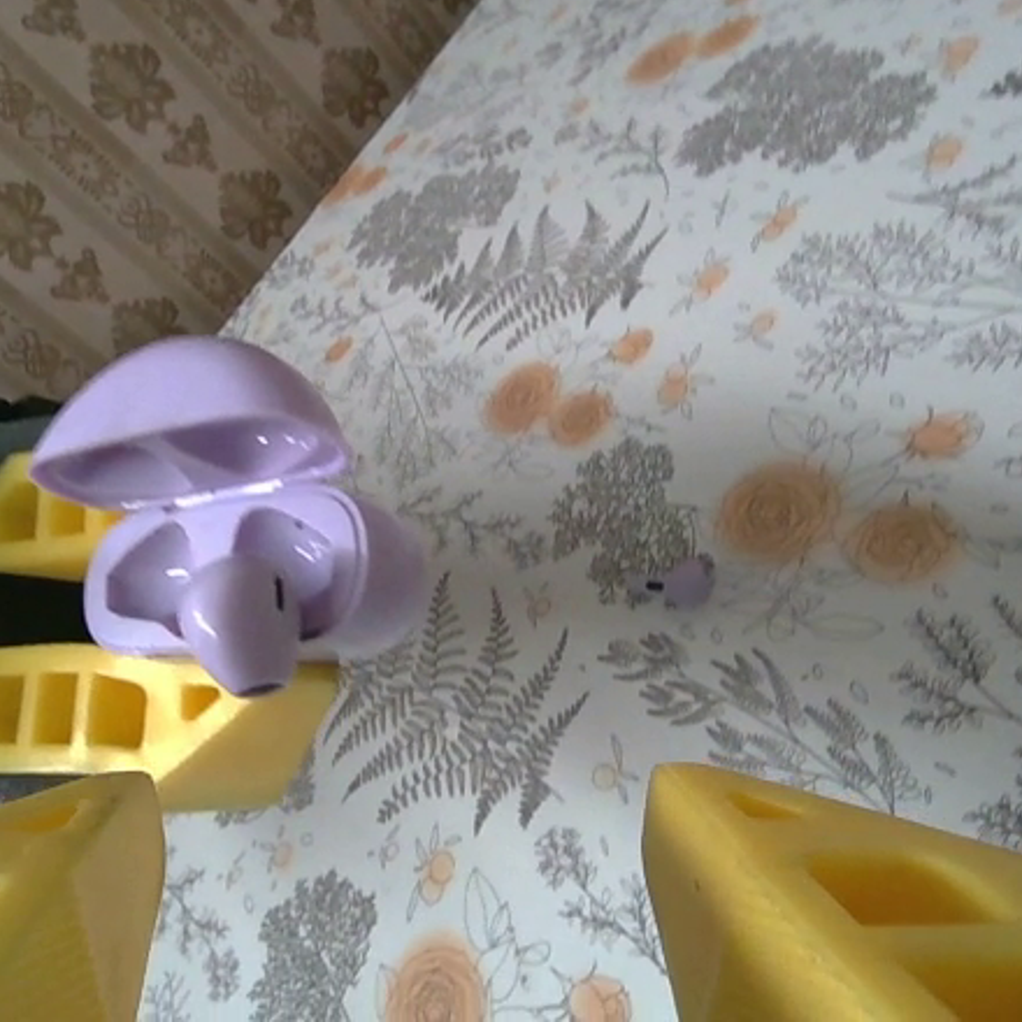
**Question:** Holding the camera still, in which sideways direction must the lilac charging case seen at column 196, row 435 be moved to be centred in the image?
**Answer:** right

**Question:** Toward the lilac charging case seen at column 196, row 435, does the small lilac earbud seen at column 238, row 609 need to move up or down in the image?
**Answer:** up

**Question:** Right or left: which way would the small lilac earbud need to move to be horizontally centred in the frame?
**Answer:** right

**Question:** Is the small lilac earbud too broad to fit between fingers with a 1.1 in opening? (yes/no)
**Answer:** no

